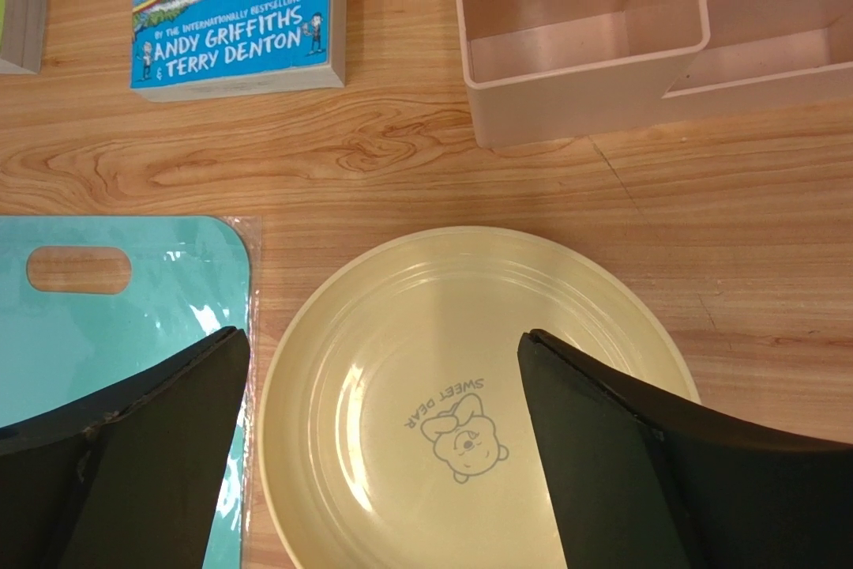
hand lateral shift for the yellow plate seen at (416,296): Right by 1.9 cm.
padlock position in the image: No padlock in view.
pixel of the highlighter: Highlighter not found.
